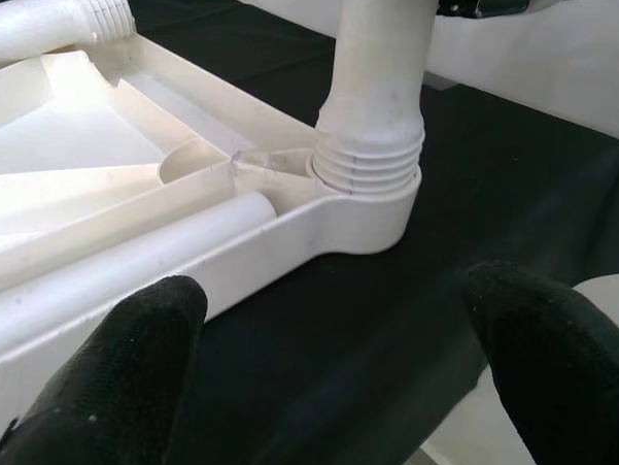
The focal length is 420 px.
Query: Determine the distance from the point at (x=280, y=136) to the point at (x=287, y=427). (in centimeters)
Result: Somewhere around 19.1 centimeters.
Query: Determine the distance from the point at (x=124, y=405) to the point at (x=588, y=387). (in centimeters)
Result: Somewhere around 7.0 centimeters.
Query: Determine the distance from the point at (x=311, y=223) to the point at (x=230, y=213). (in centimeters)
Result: Somewhere around 4.2 centimeters.
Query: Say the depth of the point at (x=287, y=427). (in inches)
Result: I'd estimate 6.9 inches.
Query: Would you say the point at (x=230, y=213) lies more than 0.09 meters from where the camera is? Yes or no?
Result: Yes.
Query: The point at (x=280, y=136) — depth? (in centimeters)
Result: It's roughly 29.5 centimeters from the lens.
